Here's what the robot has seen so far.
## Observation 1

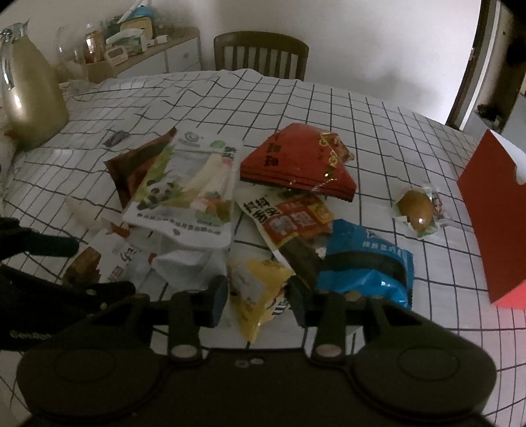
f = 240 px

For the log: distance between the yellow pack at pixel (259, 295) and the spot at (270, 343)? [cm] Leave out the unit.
4.1
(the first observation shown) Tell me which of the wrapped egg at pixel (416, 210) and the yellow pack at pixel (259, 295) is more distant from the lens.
wrapped egg
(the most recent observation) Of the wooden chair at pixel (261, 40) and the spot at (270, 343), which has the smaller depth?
spot at (270, 343)
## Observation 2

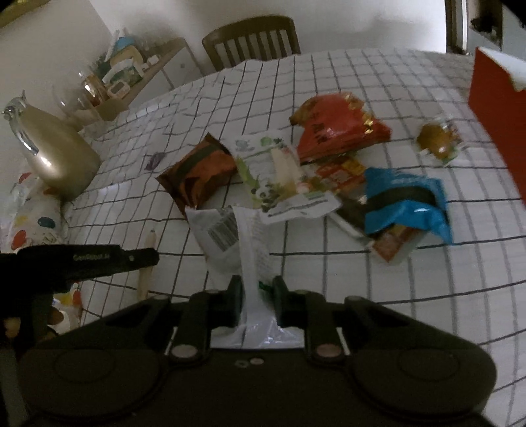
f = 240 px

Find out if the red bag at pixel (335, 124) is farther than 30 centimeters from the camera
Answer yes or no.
No
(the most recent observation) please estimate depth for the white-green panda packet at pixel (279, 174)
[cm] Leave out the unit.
24.8
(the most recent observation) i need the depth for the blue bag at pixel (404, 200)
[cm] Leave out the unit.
16.1
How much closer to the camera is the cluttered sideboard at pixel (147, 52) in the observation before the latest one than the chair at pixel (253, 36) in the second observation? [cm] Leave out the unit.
21.0
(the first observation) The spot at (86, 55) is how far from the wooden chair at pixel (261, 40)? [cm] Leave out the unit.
71.0
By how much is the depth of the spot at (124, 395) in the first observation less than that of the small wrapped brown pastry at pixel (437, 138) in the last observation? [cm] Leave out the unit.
16.8
